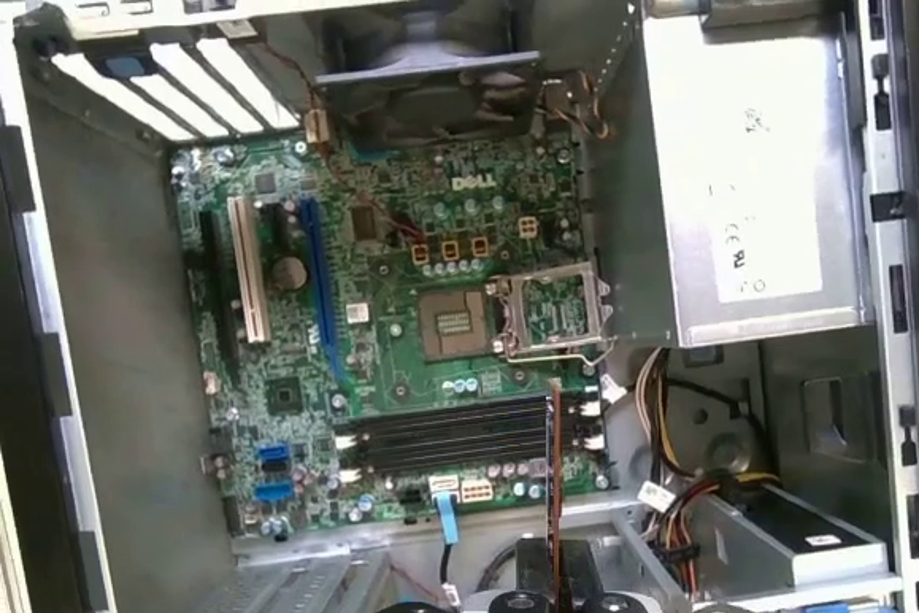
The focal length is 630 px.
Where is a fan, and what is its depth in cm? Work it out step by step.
Position in the image: (432, 72)
Opposite edges: (321, 85), (539, 60)
Size in the image = √((539 − 321)² + (85 − 60)²) = 219 px
Real size ≈ 8.5 cm
Distance from the camera = focal length × real size ÷ size in the image = 630 × 8.5 ÷ 219 = 24.5 cm
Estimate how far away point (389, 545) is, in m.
0.412
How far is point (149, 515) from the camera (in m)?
0.310
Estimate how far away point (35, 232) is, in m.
0.229
